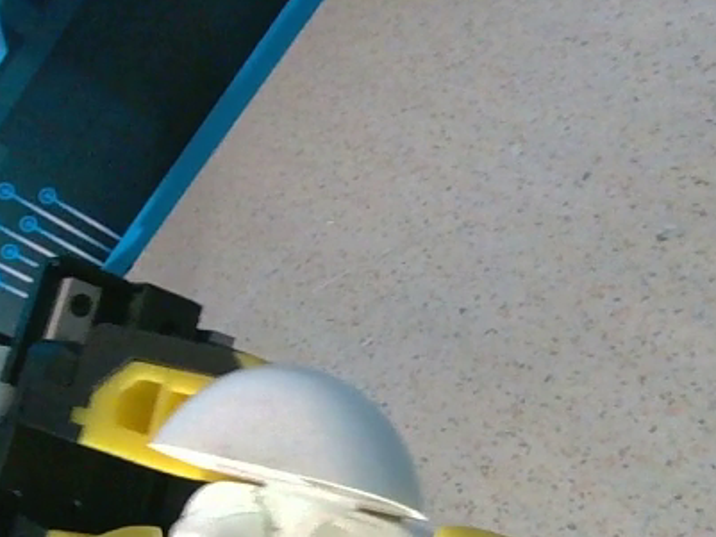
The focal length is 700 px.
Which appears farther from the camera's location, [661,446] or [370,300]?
[370,300]

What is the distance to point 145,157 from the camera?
76.6 centimetres

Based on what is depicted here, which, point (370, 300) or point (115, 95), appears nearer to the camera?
point (370, 300)

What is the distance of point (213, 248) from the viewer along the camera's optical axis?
0.635 m

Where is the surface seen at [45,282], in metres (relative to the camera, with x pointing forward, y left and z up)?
(0.168, 0.078, -0.004)

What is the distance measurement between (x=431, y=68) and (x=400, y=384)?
26.1cm

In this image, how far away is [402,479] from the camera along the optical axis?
95 millimetres

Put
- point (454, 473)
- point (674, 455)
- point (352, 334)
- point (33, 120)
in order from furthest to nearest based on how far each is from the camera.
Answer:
1. point (33, 120)
2. point (352, 334)
3. point (454, 473)
4. point (674, 455)

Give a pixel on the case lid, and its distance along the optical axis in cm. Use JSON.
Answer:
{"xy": [284, 423], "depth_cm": 9.7}

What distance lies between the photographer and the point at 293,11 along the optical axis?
2.499ft

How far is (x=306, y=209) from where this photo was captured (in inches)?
22.66

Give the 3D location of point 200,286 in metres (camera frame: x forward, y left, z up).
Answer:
(0.620, 0.142, -0.016)

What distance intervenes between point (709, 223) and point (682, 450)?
0.116 m

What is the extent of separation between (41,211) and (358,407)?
2.340 ft

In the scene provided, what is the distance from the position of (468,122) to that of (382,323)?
15.7 cm

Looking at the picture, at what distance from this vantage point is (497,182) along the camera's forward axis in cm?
46.4

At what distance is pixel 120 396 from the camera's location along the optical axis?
0.446ft

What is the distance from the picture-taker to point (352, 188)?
0.552m
